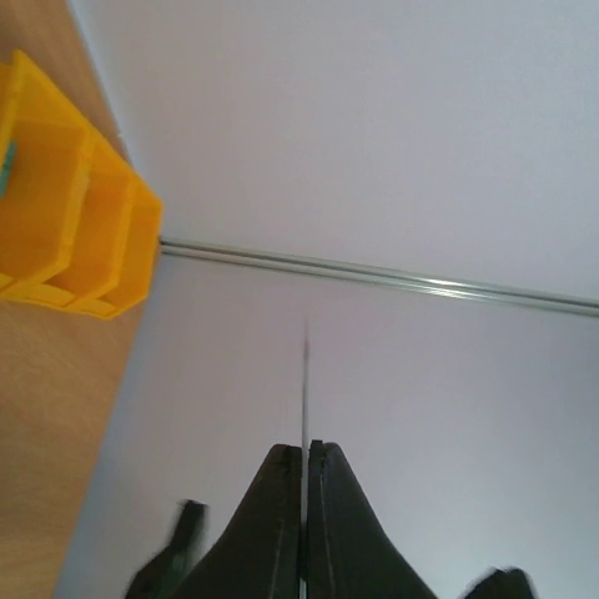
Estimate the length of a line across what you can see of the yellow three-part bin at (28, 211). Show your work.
Real size ≈ 19.9 cm
Edge pixels: (14, 300), (48, 78)
Apparent size = √((48 - 14)² + (300 - 78)²) = 225 px
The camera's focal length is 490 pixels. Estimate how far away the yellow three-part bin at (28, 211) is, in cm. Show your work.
Distance = focal length · real size / apparent size = 490 · 19.9 / 225 = 43.3 cm
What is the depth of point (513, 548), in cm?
77.9
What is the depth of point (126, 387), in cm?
86.7
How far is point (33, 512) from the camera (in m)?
0.606
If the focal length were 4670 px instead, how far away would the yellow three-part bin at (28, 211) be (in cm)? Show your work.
Distance = focal length · real size / apparent size = 4670 · 19.9 / 225 = 413.0 cm
